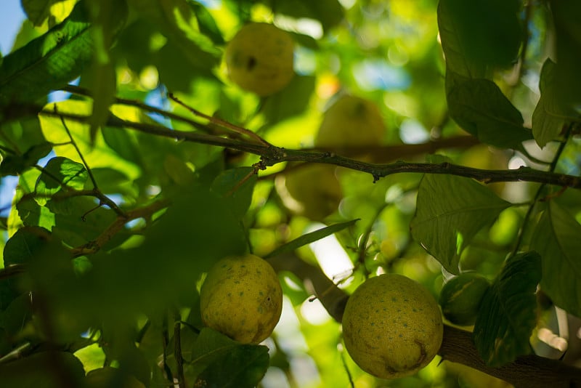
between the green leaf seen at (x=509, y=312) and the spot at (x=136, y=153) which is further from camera spot at (x=136, y=153)
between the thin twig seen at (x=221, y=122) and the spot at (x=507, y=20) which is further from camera thin twig seen at (x=221, y=122)
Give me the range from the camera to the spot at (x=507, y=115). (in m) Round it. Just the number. 0.65
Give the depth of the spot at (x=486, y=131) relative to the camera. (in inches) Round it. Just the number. 26
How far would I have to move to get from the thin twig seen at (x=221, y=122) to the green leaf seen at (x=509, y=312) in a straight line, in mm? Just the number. 234
